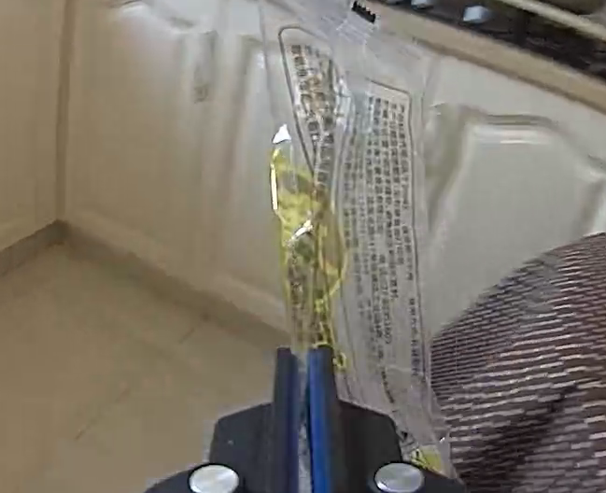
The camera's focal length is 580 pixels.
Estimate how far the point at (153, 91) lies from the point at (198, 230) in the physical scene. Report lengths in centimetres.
The distance is about 31.3 centimetres.

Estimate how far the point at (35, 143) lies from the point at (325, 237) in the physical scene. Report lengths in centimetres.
The distance is about 127.8 centimetres.

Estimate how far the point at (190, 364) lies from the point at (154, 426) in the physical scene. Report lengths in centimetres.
The distance is about 19.5 centimetres.

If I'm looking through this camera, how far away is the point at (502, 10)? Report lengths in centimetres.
104.1 centimetres or so.

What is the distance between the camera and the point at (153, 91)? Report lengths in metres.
Maybe 1.132 metres.

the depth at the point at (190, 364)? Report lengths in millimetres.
Looks like 1217 millimetres.

